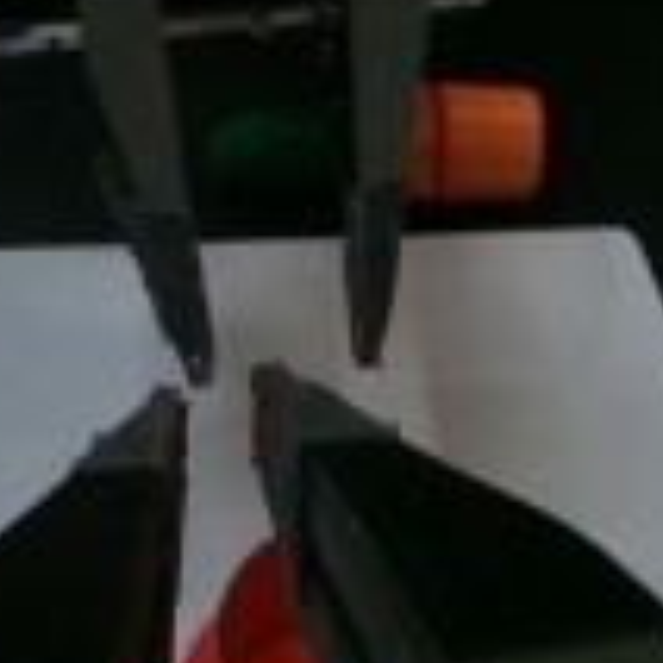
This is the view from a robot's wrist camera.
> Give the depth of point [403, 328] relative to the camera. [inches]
13.7
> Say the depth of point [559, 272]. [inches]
14.5
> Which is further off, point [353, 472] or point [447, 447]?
point [447, 447]
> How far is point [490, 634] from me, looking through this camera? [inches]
3.2
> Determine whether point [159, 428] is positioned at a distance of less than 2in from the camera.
No
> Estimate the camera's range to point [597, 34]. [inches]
19.1
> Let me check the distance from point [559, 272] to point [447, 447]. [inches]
3.3
